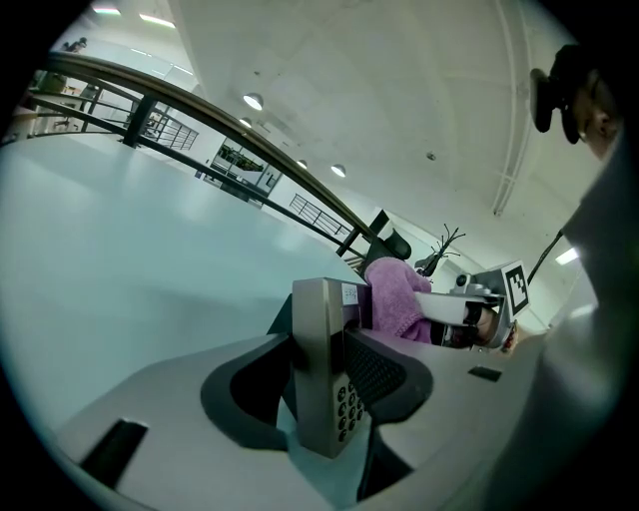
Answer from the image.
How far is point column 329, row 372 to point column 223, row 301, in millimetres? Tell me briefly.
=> The distance separating point column 329, row 372 and point column 223, row 301 is roughly 139 mm.
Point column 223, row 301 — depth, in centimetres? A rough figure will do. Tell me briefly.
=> The depth of point column 223, row 301 is 15 cm.
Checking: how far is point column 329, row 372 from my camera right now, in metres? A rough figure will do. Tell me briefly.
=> Point column 329, row 372 lies at roughly 0.09 m from the camera.
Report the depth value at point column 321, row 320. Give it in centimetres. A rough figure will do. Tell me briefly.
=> Relative to the camera, point column 321, row 320 sits at a depth of 10 cm.
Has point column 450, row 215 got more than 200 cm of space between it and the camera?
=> Yep
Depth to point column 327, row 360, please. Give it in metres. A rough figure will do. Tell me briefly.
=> Seen from the camera, point column 327, row 360 lies at a depth of 0.10 m.
